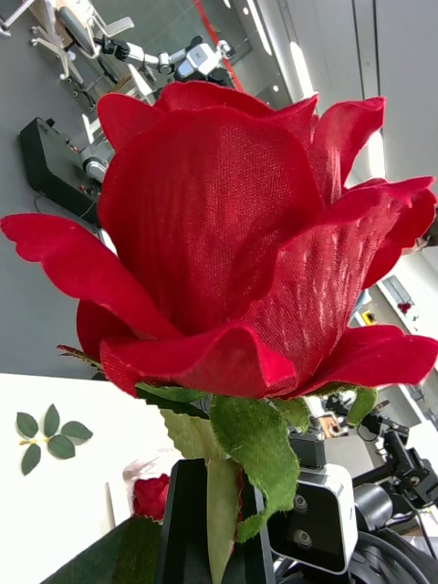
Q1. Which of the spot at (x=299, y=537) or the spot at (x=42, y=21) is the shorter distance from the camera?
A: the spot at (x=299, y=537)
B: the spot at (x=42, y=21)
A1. A

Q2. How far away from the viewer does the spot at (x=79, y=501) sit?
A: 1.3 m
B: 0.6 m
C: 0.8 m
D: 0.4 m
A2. B

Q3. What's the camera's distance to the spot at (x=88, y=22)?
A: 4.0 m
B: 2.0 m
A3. A

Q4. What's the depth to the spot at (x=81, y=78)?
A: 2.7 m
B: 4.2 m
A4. B

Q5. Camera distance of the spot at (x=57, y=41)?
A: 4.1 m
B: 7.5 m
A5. A

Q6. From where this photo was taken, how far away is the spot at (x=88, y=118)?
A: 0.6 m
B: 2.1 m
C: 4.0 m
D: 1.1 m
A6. C

